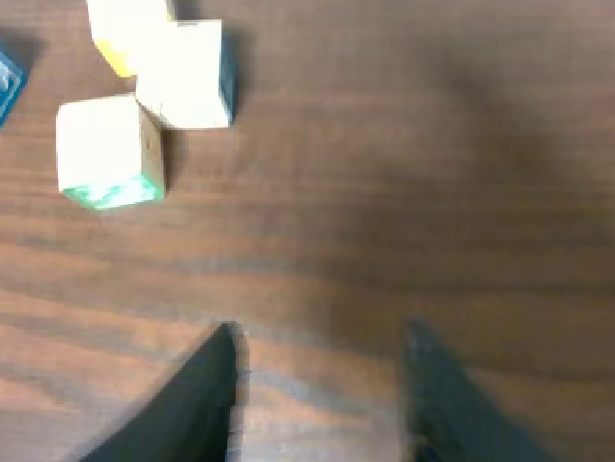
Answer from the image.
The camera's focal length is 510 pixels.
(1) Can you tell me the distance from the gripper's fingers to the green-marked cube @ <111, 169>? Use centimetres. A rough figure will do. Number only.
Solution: 11
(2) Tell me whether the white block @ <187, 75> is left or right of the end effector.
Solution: left
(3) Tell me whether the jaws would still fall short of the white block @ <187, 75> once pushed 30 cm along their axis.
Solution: nope
